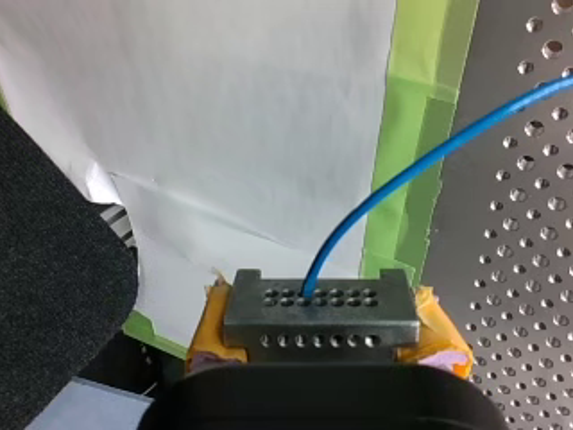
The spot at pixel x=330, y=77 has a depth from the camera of 31.9 centimeters.
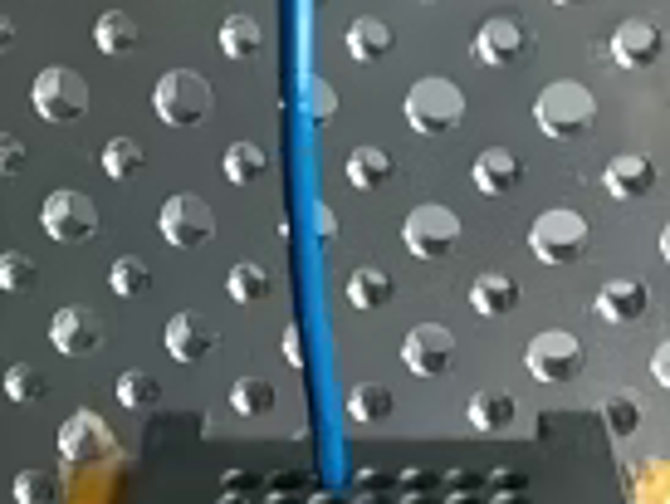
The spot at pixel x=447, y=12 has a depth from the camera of 22.2 centimeters.
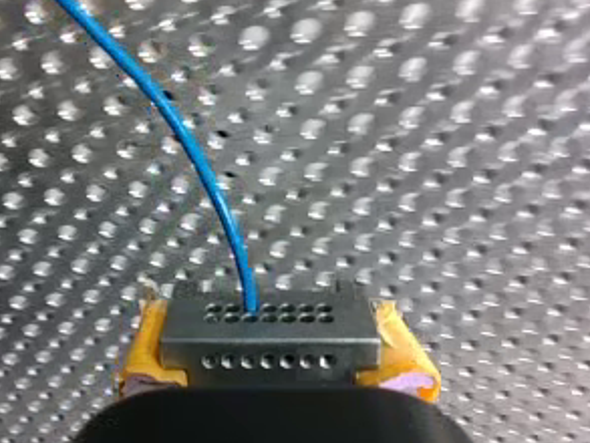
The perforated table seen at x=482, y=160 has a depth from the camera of 26.1 centimeters.
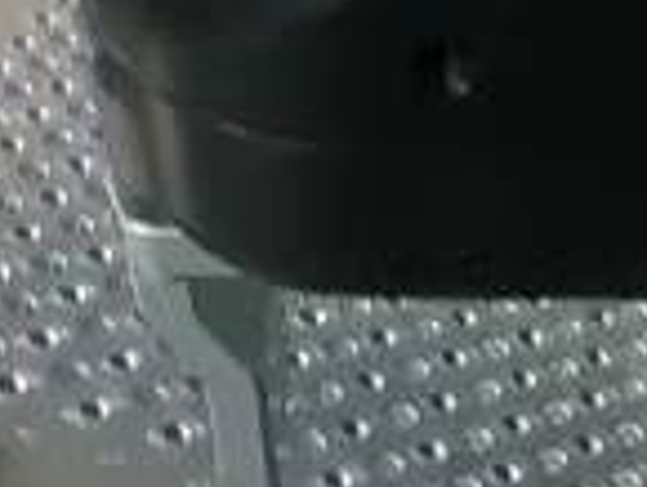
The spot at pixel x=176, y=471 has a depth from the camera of 31.0 centimeters.
